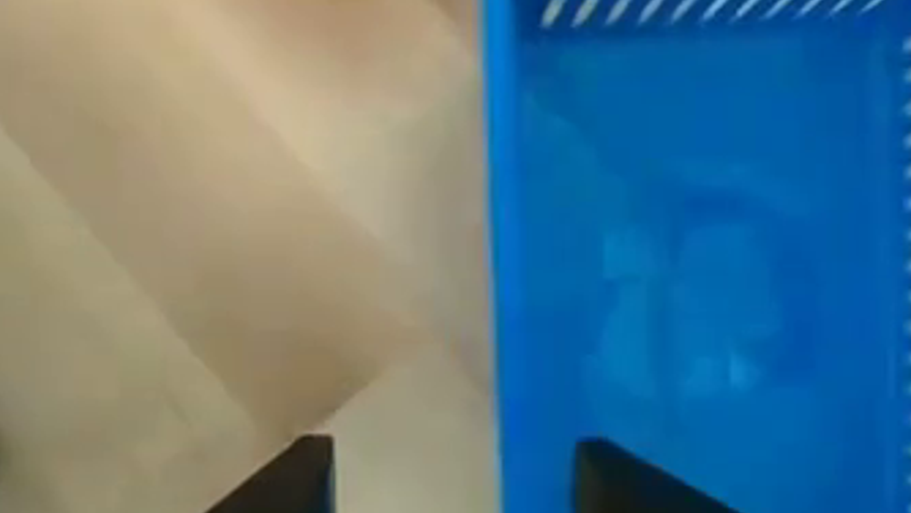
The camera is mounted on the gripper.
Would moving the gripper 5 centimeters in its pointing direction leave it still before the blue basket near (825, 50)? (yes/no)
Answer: yes
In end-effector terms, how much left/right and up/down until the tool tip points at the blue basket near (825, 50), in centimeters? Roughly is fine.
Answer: 9 centimeters right, 4 centimeters up
